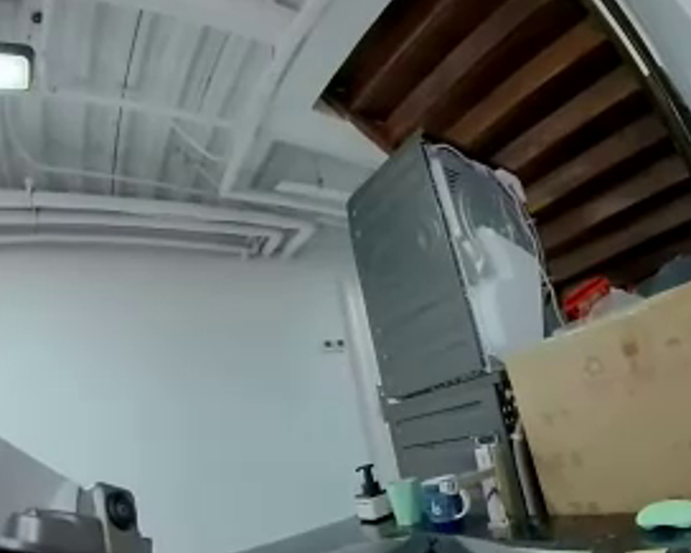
The distance between the camera and the surface at (224, 409) comes out to eight feet.
Comparing how far the surface at (326, 539) and the surface at (616, 191) are from the camera, the farther is the surface at (616, 191).
The straight-line distance between the surface at (326, 539) and the surface at (415, 356) is two feet.
The distance between the camera and the surface at (275, 84) comes out to six feet.
The surface at (415, 356) is at a depth of four feet.
